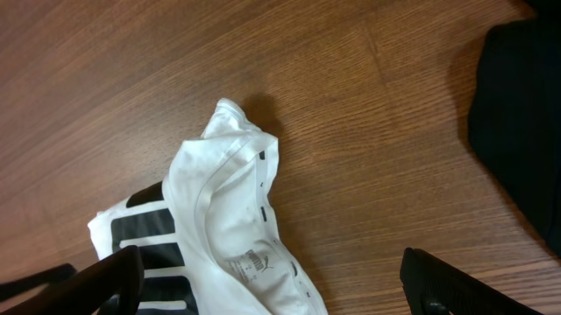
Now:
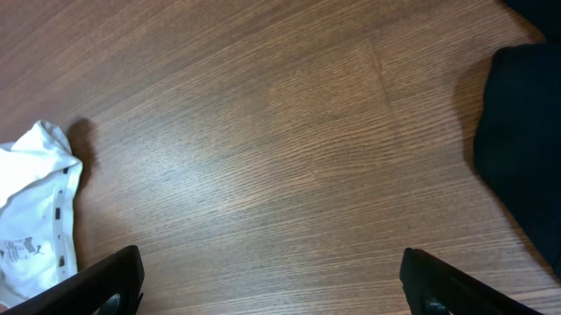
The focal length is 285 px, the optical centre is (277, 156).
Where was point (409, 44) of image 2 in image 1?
[404, 25]
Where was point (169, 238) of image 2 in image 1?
hidden
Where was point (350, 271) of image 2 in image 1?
[349, 250]
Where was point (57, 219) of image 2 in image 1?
moved
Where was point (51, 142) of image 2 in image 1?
moved
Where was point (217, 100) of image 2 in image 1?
[217, 86]
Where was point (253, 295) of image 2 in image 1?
hidden
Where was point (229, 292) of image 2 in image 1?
hidden
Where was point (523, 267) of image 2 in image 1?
[517, 241]
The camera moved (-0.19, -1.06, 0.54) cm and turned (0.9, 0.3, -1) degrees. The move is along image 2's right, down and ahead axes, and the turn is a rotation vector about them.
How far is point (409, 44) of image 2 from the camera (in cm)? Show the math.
In image 1: (404, 25)
Lens distortion: small
Without the rotation = (404, 25) rotated by (-0.9, -0.3, 1) degrees = (404, 33)
Disparity in y = 33 − 44 = -11 px
Pixels from centre = 33 − 156 = -123 px
Depth = (focal length × move down − pixels from centre × move ahead) ÷ disparity = (285 × (-1.06) − (-123) × 0.54) ÷ (-11) = (-302.1 − (-66.42)) ÷ (-11) = -235.68 ÷ (-11) = 21.4 cm
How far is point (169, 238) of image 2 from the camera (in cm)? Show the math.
In image 1: hidden, so can't triangulate
Depth by eye ≈ 30.0 cm
